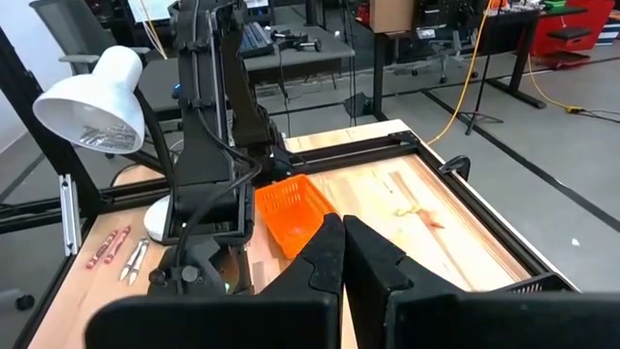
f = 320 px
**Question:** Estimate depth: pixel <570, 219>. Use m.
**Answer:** 1.685 meters, roughly.

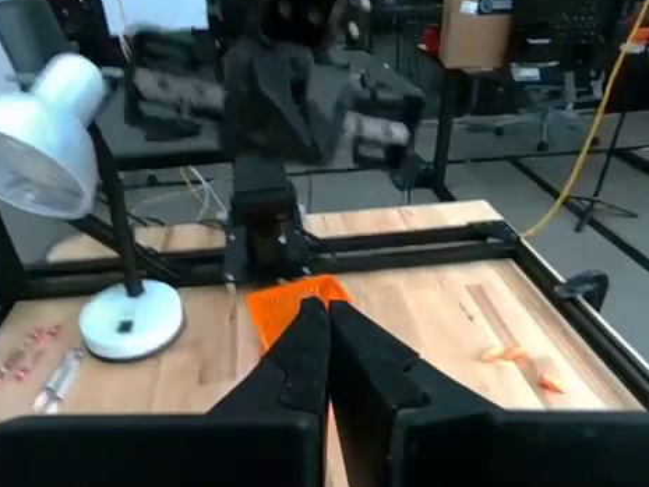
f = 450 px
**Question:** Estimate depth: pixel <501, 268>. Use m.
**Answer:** 0.680 meters, roughly.

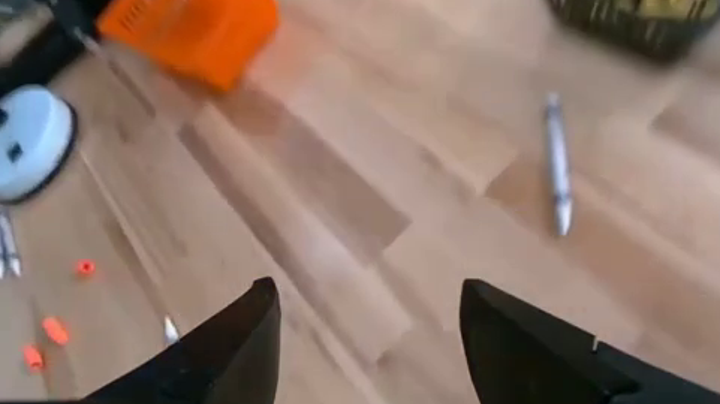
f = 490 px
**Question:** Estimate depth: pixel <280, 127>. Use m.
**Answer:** 0.399 meters, roughly.

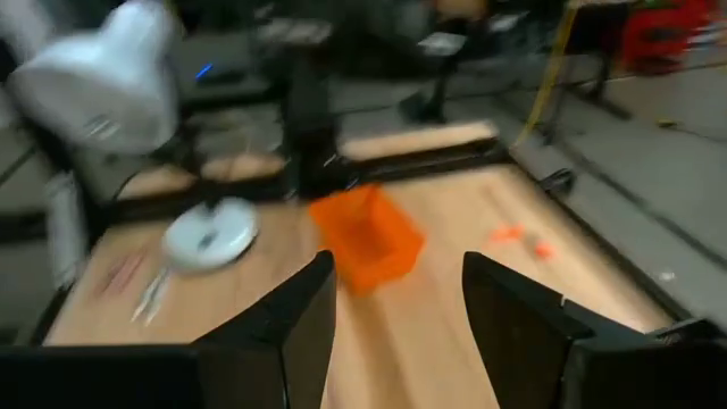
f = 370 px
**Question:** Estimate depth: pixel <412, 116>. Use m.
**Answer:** 2.812 meters, roughly.

